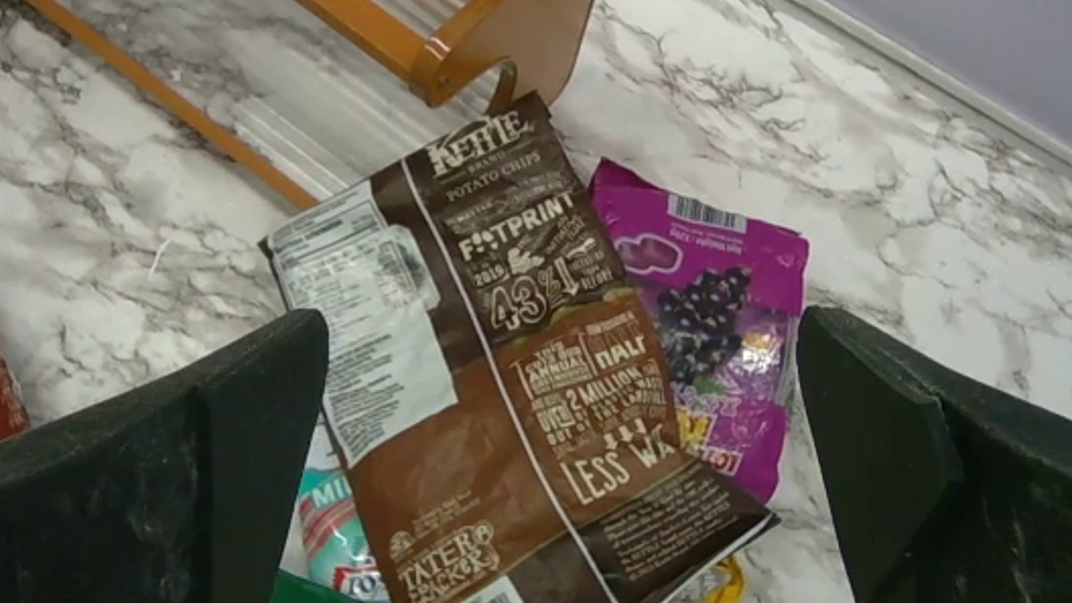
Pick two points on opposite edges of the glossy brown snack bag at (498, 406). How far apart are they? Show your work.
Physical size ≈ 15.9 cm
Endpoints: (354, 486), (651, 322)
Size in the image = √((651 - 354)² + (486 - 322)²) = 339 px
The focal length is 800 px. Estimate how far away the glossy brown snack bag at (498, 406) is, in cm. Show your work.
Distance from the camera = focal length × physical size / size in the image = 800 × 15.9 / 339 = 37.5 cm
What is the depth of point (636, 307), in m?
0.403
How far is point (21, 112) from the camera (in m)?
0.460
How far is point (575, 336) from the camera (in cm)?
38.9
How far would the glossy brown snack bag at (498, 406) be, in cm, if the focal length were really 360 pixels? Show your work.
Distance from the camera = focal length × physical size / size in the image = 360 × 15.9 / 339 = 16.9 cm
